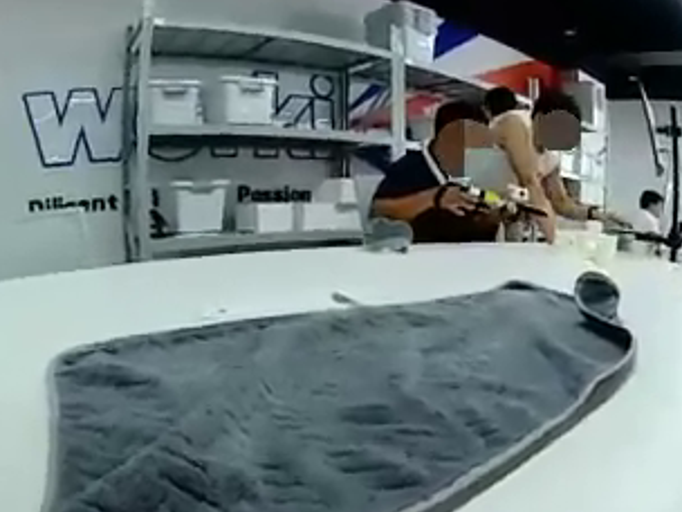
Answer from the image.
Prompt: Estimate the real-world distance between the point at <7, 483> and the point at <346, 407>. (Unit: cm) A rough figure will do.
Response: approx. 22cm

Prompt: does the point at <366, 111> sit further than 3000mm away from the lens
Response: yep

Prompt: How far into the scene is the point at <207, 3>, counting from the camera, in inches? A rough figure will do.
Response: approx. 120in

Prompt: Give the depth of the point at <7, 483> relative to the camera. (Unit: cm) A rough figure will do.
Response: approx. 20cm

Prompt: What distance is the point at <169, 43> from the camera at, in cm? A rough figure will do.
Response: approx. 263cm

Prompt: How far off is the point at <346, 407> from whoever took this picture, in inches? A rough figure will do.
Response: approx. 12in

